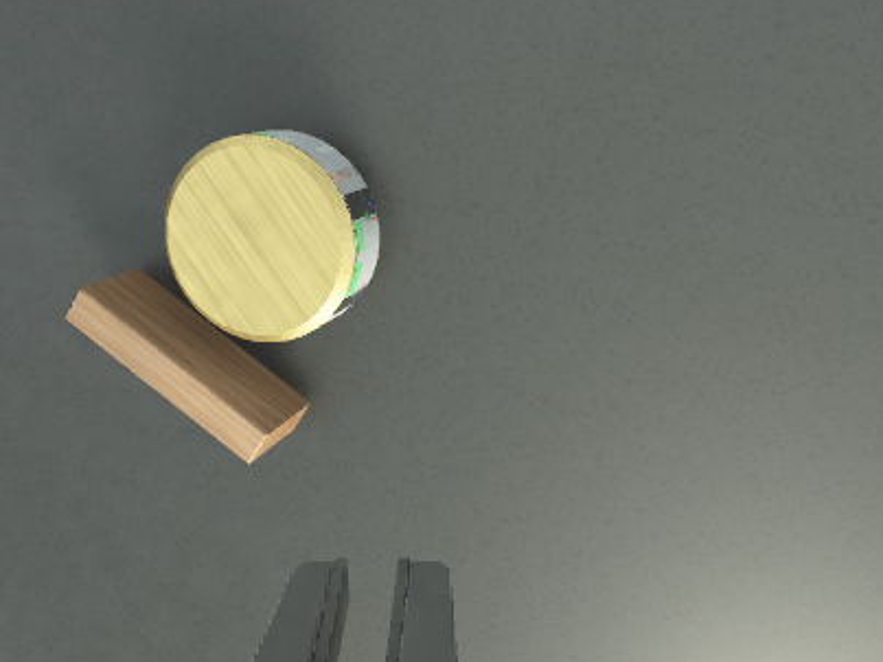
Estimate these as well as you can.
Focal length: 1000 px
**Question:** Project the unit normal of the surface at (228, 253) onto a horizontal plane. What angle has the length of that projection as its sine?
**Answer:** 0°

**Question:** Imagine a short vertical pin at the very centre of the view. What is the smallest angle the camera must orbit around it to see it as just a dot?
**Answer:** 24°

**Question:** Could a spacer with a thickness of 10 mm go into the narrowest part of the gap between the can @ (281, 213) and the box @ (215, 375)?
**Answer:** yes

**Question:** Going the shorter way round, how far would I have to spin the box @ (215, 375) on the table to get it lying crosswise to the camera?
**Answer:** 34°

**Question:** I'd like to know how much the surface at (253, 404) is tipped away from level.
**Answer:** 90°

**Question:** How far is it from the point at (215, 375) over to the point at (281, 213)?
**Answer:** 80 mm

